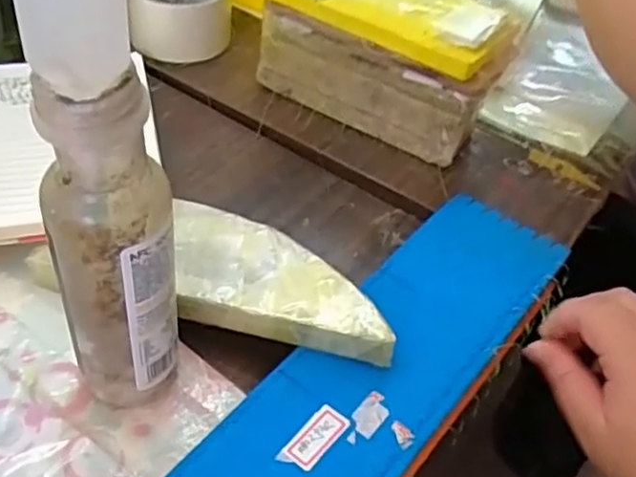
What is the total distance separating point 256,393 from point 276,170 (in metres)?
0.195

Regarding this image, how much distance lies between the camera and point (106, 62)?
22.0 centimetres

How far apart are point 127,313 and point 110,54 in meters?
0.114

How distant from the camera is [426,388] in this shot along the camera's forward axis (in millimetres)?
346

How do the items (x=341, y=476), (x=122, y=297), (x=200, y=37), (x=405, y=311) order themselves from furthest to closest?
(x=200, y=37)
(x=405, y=311)
(x=341, y=476)
(x=122, y=297)

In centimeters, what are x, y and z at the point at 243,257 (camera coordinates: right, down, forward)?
(-4.2, 1.1, 37.8)

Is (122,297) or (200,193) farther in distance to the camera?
(200,193)

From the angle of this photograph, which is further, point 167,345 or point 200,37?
point 200,37

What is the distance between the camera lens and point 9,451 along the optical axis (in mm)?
322

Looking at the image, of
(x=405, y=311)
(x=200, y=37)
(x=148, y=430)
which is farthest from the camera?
(x=200, y=37)

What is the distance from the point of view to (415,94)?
46.9 cm

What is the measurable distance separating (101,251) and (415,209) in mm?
263

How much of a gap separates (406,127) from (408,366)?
196 millimetres

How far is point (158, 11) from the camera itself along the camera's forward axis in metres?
0.528

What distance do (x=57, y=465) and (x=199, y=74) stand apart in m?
0.330

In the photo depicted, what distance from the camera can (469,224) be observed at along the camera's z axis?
435 millimetres

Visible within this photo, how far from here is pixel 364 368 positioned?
35.1 centimetres

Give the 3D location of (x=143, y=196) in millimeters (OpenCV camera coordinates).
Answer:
(-67, -16, 260)

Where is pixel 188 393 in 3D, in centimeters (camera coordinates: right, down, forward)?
(-7.0, 8.3, 36.0)

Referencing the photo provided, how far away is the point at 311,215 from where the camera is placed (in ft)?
1.515

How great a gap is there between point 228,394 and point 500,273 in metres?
0.172

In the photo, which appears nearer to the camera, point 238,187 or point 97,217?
point 97,217

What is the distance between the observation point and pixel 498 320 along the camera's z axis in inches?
15.19
